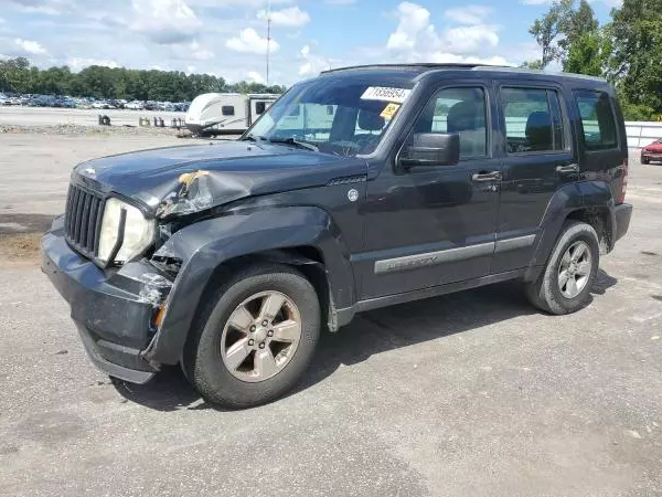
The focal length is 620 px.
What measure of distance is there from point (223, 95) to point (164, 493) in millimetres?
37777

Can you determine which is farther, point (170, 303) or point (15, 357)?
point (15, 357)

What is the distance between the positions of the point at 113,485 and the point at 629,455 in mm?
2646

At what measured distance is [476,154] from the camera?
4.57m

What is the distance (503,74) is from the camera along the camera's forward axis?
4.82 metres

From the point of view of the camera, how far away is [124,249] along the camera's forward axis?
3.37 metres

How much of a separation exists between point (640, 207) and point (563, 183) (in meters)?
9.53

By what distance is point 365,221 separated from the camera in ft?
12.9

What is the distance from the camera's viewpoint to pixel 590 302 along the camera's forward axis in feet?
20.0

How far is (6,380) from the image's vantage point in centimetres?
386

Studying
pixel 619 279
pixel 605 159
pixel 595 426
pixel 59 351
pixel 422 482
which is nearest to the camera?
pixel 422 482

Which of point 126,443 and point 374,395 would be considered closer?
point 126,443

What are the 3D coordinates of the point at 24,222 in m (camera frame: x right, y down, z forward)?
(-4.43, -0.38, 8.89)

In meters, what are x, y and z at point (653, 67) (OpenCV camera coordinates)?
(27.61, -15.44, 53.11)

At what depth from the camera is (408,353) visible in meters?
4.57

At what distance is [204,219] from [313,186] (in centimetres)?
70

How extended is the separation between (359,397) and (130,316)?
1.50 metres

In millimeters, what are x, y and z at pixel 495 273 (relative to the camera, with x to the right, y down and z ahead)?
(1300, 196, 4881)

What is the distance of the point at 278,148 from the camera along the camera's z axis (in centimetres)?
430

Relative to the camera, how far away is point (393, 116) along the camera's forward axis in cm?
415

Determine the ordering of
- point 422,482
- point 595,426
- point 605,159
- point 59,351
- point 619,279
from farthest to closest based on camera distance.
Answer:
point 619,279 > point 605,159 > point 59,351 > point 595,426 > point 422,482

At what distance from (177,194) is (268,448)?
142 centimetres
